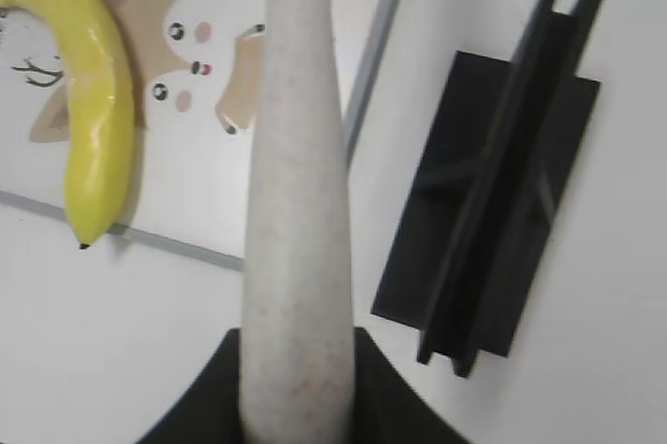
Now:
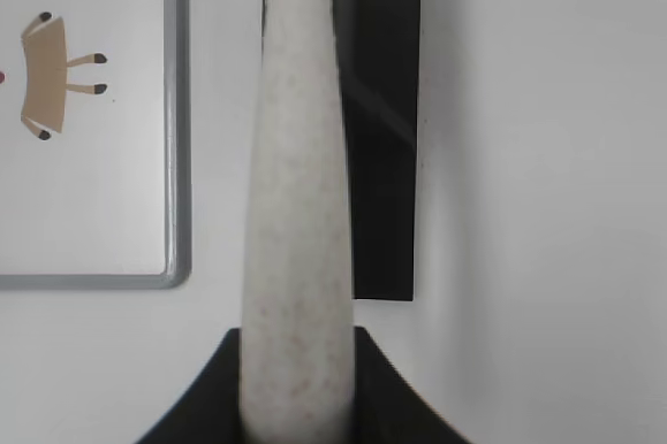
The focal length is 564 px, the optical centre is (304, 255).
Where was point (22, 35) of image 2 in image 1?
[236, 38]
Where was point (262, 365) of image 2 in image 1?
moved
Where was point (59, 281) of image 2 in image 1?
[208, 256]
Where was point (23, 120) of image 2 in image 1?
[217, 112]
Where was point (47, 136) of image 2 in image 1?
[233, 132]
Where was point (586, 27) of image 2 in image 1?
out of view
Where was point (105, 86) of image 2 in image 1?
hidden
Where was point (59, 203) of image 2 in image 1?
[227, 190]
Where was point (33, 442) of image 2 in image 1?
[148, 383]
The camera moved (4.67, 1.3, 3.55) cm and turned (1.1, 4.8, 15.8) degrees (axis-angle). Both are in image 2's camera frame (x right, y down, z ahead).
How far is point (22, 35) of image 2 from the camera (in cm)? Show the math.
Same point in image 1: (236, 38)
Lens distortion: small
Corrected for the turn = (236, 38) rotated by (-1.1, -4.8, -15.8) degrees = (133, 80)
Parallax in x = 133 - 22 = 111 px
Pixels from centre = 133 - 304 = -171 px
Depth = (focal length * move right - pixels from centre * move ahead) / parallax = (564 * 4.67 - (-171) * 3.55) / 111 = (2633.88 - (-607.05)) / 111 = 3240.93 / 111 = 29.2 cm
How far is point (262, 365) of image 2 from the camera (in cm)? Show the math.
Same point in image 1: it moved, so can't triangulate
Estimated depth ~ 8.7 cm
